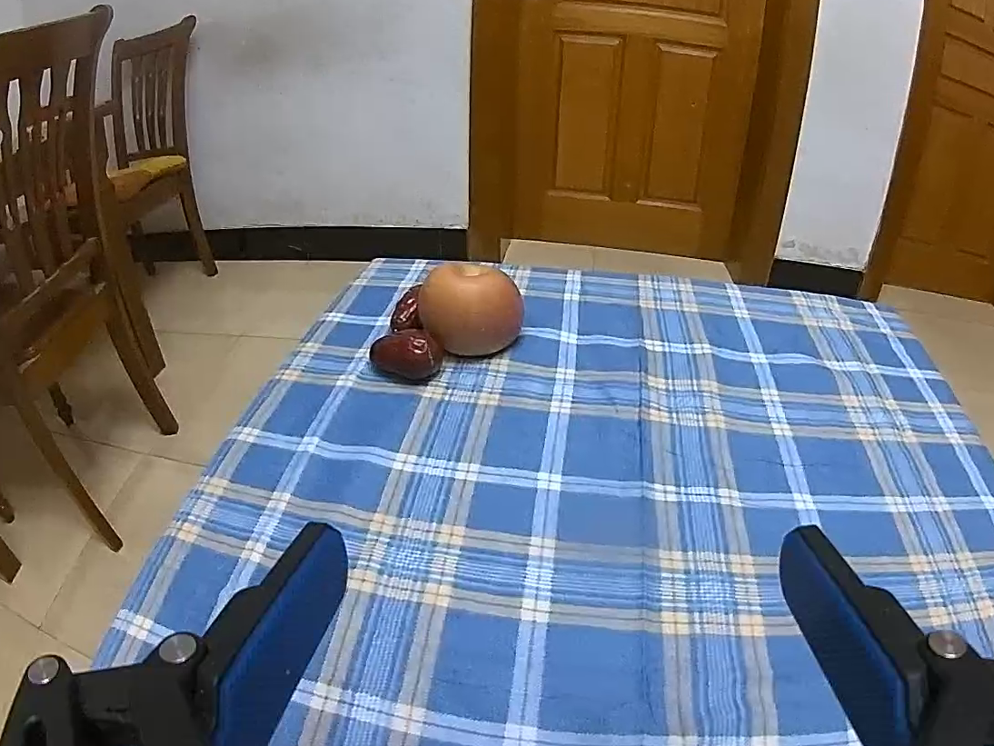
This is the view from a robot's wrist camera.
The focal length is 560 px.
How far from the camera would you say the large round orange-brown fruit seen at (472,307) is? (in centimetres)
37.7 cm.
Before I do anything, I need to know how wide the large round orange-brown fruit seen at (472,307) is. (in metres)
0.074 m.
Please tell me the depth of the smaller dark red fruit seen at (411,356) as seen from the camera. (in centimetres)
36.8 cm.
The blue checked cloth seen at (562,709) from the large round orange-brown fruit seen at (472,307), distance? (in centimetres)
26.1 cm.
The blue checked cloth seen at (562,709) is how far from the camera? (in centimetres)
20.4 cm.
